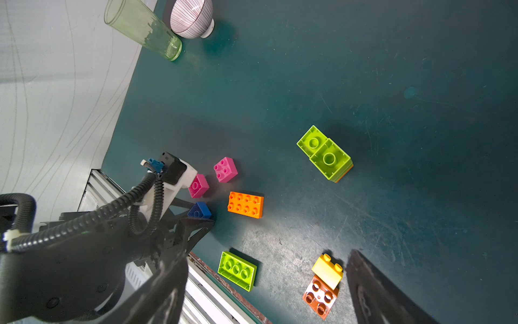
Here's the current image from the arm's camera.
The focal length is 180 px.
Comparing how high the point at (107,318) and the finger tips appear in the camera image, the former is lower.
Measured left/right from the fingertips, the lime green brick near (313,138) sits 2.5 inches right.
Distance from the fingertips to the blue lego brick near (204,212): 10.6 inches.
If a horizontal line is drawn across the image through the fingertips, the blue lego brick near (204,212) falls above it.
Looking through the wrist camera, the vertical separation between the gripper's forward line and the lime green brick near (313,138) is 0.1 inches up.
